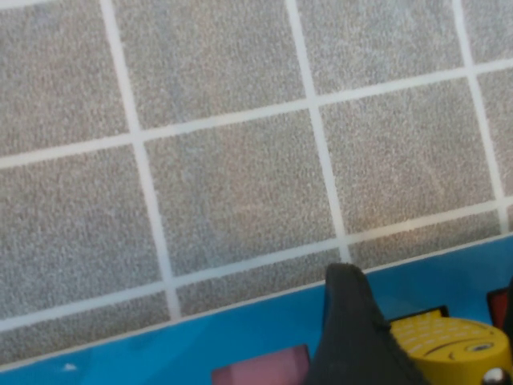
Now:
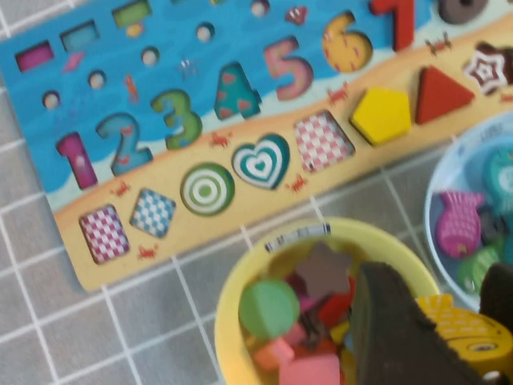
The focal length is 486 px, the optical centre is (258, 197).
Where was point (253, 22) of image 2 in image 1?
out of view
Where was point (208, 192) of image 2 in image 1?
out of view
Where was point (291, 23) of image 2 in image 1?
out of view
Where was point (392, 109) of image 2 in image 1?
out of view
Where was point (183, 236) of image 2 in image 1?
out of view
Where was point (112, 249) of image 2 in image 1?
out of view
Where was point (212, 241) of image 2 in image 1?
out of view
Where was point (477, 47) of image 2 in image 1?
out of view
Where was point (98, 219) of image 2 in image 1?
out of view
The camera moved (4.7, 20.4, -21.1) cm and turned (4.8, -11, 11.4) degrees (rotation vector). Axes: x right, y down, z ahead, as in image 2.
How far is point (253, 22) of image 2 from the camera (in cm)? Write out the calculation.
Same point in image 1: out of view, so can't triangulate
Estimated depth ~ 33.7 cm
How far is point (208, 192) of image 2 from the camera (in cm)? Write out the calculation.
Same point in image 1: out of view, so can't triangulate
Estimated depth ~ 32.2 cm
